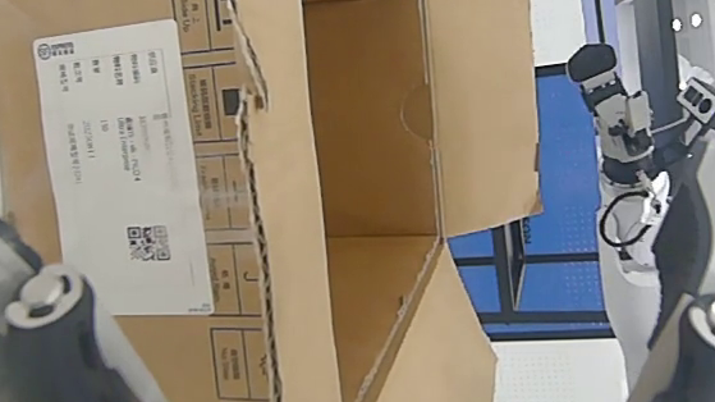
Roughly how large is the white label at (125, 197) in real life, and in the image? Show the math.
Real span ≈ 12.7 cm
Edges: (103, 29), (141, 313)
Span in pixels = √((141 - 103)² + (313 - 29)²) = 287 px
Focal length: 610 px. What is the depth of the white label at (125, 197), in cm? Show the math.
Distance from the camera = focal length × real span / span in pixels = 610 × 12.7 / 287 = 27.0 cm
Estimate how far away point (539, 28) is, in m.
3.23
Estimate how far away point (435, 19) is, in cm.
45.3
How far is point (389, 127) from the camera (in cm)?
47.6
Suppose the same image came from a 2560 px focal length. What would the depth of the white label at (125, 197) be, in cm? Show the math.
Distance from the camera = focal length × real span / span in pixels = 2560 × 12.7 / 287 = 113.3 cm
